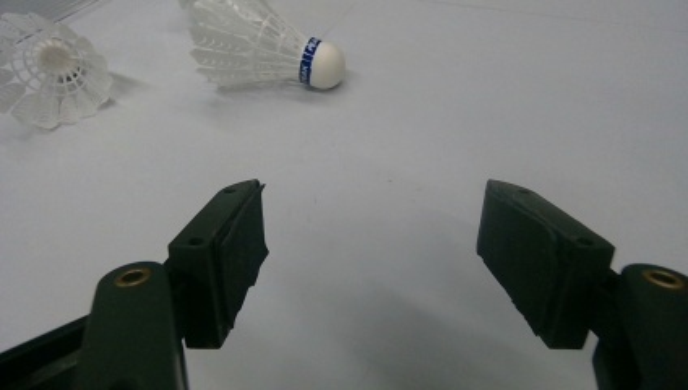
camera to point [461, 151] distance pls
Report lengths in inches.
6.7 inches
What distance is point [482, 140] from the camera at in inches?
6.8 inches
distance from point [594, 31] to point [190, 150] in inches?
10.1 inches
